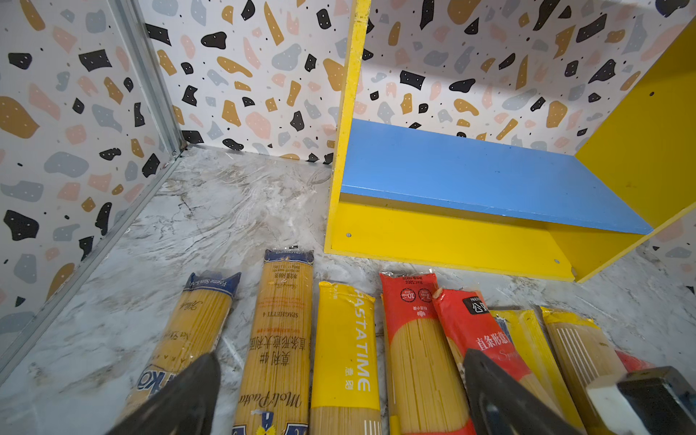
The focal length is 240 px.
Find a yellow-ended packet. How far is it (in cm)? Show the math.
Pixel: (346, 384)
Endpoints: (314, 358), (376, 358)
Apparent size = 376 - 314 = 62 px
Real size ≈ 7.9 cm
Depth = focal length · real size / apparent size = 240 · 7.9 / 62 = 30.6 cm
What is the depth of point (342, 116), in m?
0.267
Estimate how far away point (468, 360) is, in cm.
9.0
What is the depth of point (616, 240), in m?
0.419
